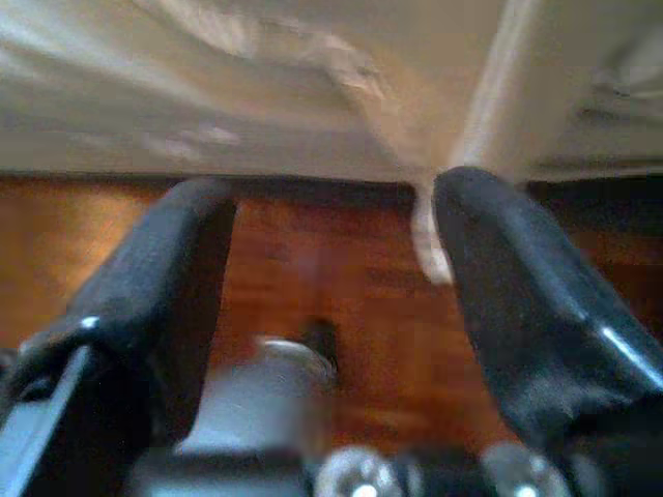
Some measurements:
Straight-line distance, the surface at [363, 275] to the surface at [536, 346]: 58.2cm.
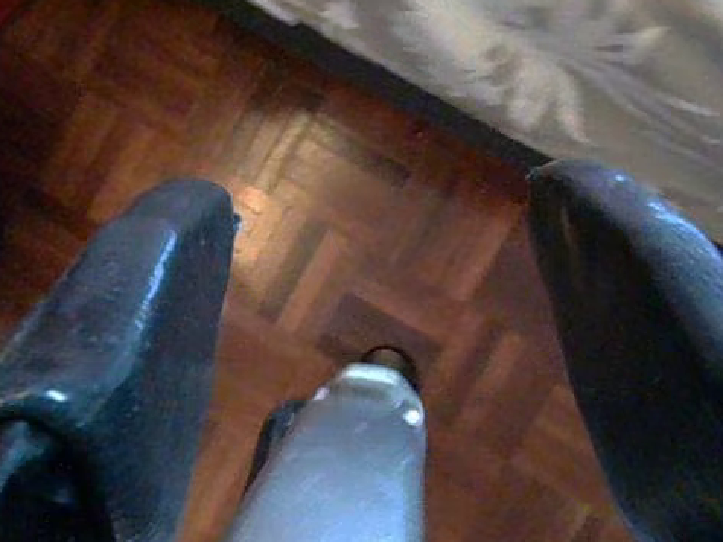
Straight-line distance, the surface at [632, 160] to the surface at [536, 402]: 33.3cm.
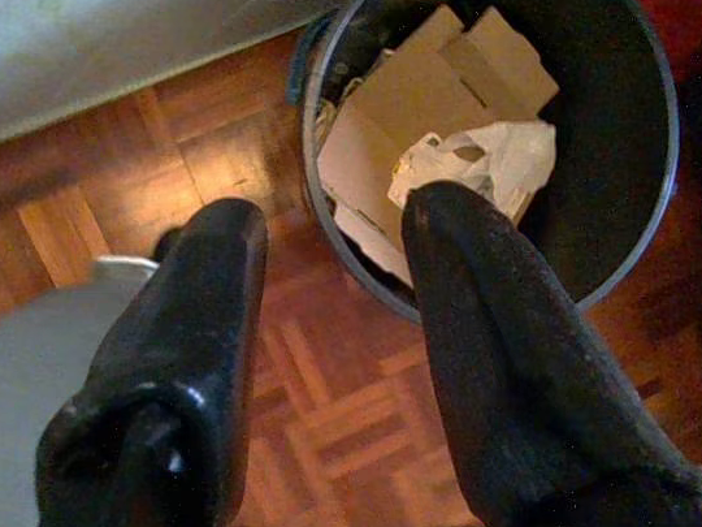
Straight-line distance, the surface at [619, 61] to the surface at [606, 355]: 48.1cm.
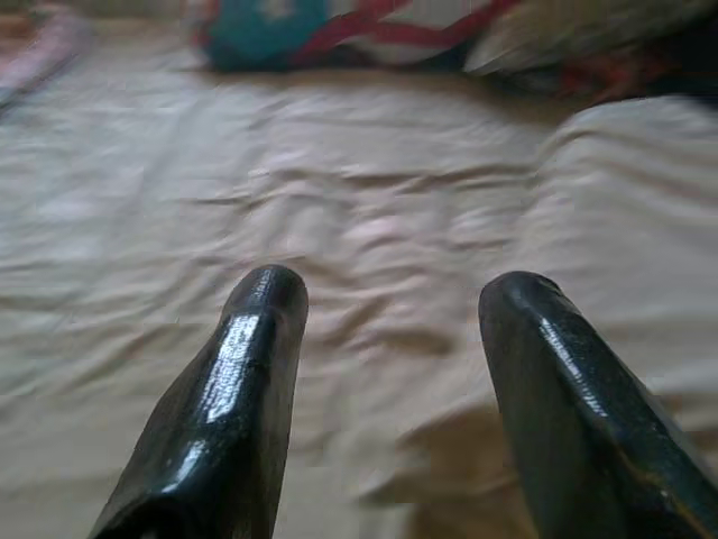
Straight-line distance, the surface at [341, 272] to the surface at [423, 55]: 63.1cm.
